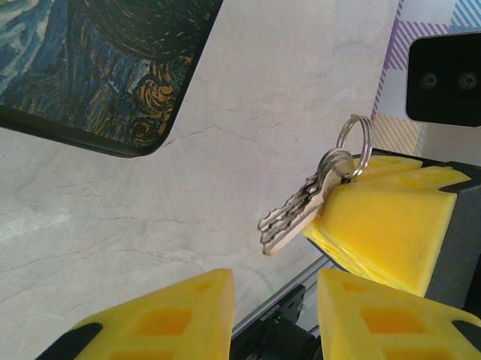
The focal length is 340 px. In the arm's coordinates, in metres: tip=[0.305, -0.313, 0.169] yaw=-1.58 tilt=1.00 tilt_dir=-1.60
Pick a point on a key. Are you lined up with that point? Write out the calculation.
Key: pixel (293, 215)
Going straight down, the gripper lands at: (17, 157)
Error right in the image ≈ 0.016 m
Error up in the image ≈ 0.012 m (as if seen from straight overhead; perspective puts the point's pixel below the landing spot)
Image right, in the arm's axes = (cos(yaw), sin(yaw)) = (cos(-1.58), sin(-1.58)) = (-0.009, -1.000)
Image up, in the arm's axes = (-sin(yaw), cos(yaw)) = (1.000, -0.009)
Move = error right × image right + error up × image up = 0.016 × (-0.009, -1.000) + 0.012 × (1.000, -0.009) = (0.012, -0.016) m
New position = tip + move = (0.305, -0.313) + (0.012, -0.016) = (0.317, -0.329) m
Distance to move = √(0.012² + (-0.016)²) = 0.02000 m
Lined up (within 0.02 m)? 0.02000 ≥ 0.02, so no
